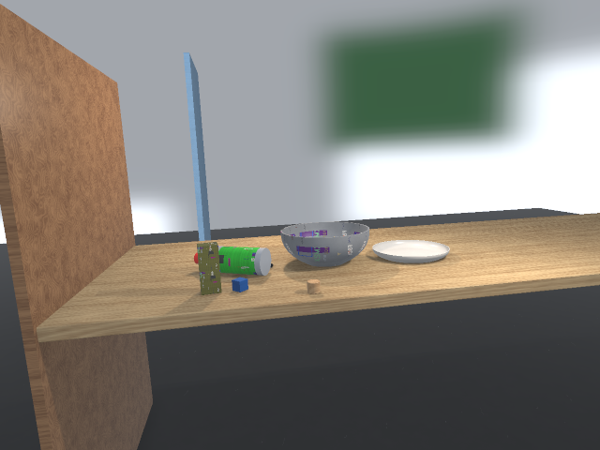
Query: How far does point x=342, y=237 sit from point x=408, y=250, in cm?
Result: 29.8
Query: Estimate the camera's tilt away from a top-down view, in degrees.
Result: 81
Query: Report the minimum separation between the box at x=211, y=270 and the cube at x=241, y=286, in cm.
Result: 2.4
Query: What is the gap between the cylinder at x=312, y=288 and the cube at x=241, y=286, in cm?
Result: 13.6
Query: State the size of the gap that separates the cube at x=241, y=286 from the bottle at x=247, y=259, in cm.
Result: 7.1
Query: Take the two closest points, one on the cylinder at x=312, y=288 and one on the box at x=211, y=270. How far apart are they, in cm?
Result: 19.0
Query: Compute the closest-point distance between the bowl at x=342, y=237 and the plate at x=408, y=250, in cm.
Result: 3.5
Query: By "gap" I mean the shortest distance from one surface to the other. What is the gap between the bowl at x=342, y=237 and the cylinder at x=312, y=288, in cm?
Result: 12.7
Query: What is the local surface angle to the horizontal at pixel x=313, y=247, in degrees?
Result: 78
